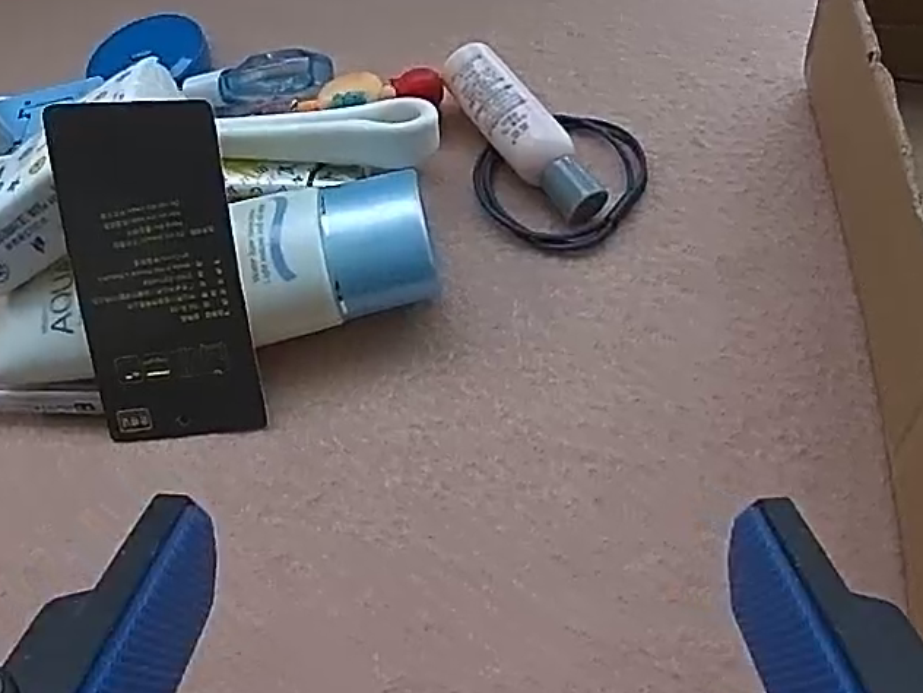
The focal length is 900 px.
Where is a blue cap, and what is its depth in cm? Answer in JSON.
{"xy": [377, 231], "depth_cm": 24.5}
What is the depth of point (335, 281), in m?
0.24
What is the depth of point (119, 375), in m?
0.24
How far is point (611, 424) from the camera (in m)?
0.24
